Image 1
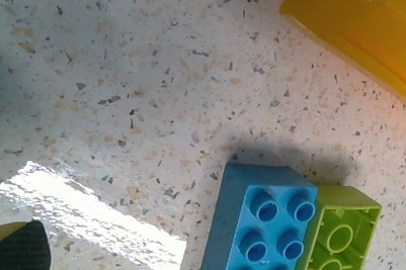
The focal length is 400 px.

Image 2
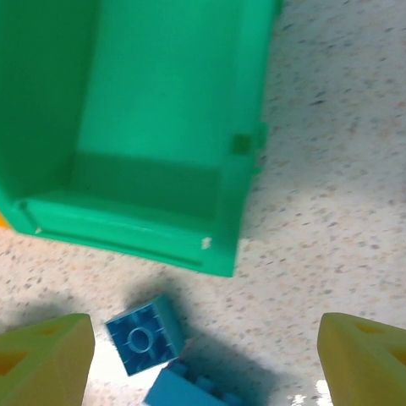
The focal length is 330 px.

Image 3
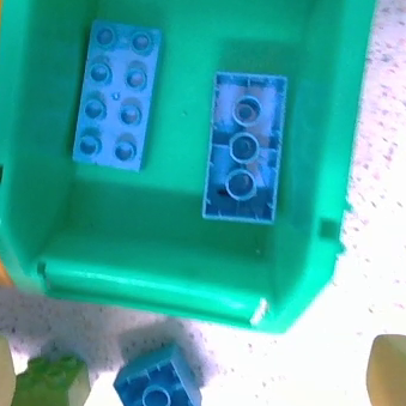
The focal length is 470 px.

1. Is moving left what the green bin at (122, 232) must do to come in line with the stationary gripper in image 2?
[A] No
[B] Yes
A
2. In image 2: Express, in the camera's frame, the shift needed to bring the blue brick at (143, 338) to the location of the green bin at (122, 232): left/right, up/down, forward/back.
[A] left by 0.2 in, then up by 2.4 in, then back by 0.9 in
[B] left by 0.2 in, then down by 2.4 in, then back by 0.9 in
A
